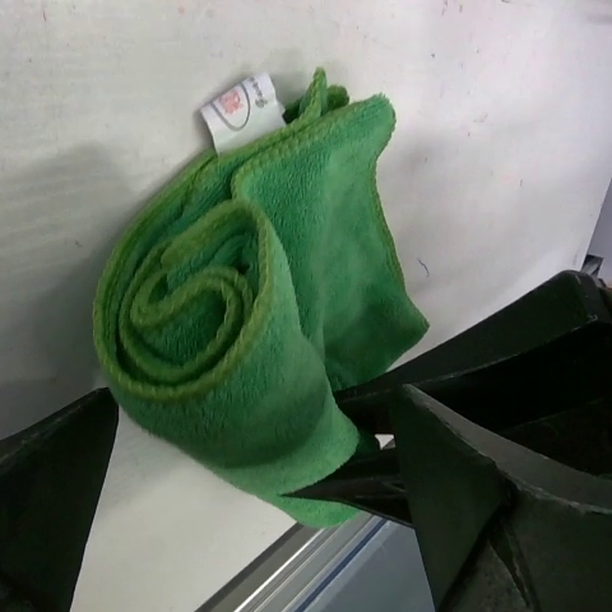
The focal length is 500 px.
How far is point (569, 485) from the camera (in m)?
0.08
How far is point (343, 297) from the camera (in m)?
0.20
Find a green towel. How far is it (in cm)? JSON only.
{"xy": [253, 298], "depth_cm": 12.4}
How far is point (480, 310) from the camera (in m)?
0.40
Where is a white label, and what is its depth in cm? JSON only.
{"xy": [241, 115], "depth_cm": 15.4}
